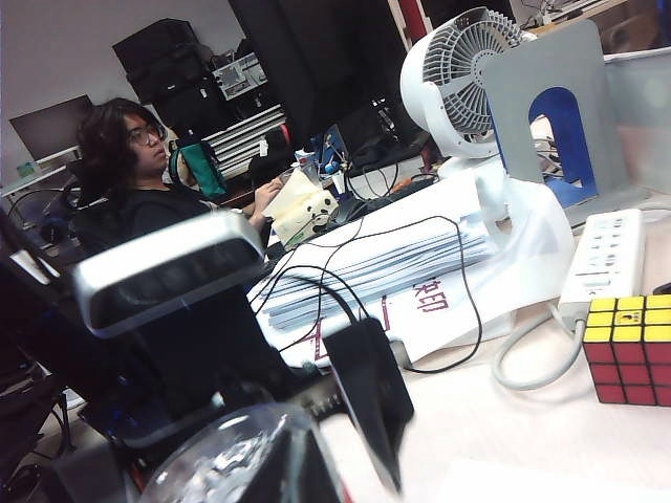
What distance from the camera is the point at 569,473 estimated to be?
12.75 inches

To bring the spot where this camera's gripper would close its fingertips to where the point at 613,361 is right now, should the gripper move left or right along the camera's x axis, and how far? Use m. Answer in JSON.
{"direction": "right", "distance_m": 0.203}

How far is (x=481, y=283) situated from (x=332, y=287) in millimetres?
192

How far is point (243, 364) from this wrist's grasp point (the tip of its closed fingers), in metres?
0.14

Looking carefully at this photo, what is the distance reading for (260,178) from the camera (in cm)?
263.4

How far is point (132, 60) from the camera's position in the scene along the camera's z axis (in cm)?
286.2

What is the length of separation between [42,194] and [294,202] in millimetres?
2233

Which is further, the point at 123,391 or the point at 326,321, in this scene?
the point at 326,321

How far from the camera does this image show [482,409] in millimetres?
409

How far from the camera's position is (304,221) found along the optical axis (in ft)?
2.99

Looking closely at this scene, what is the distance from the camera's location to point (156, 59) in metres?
2.87

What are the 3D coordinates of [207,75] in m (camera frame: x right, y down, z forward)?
(-0.814, -1.055, 2.900)

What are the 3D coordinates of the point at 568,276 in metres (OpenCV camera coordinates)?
(0.217, 0.025, 0.457)

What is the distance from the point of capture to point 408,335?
19.89 inches

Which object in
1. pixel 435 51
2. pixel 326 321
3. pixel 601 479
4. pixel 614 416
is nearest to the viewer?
pixel 601 479

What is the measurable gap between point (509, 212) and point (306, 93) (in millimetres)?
539

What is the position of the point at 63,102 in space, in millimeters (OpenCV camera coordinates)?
(-1696, -902, 2921)

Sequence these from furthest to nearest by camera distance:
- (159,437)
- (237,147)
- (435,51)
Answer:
(237,147) → (435,51) → (159,437)

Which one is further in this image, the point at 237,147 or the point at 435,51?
the point at 237,147

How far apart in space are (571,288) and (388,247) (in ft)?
0.73

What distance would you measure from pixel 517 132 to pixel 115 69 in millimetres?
3037

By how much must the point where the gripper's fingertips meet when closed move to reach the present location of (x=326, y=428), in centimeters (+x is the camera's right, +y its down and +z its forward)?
(-0.6, 13.8, 37.5)

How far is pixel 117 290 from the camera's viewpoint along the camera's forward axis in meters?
0.19

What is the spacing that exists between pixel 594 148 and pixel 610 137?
0.02m

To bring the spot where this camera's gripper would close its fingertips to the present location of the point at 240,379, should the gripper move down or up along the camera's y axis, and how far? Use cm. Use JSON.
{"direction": "down", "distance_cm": 2.5}

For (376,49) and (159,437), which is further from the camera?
(376,49)

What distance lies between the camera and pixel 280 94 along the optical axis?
0.94m
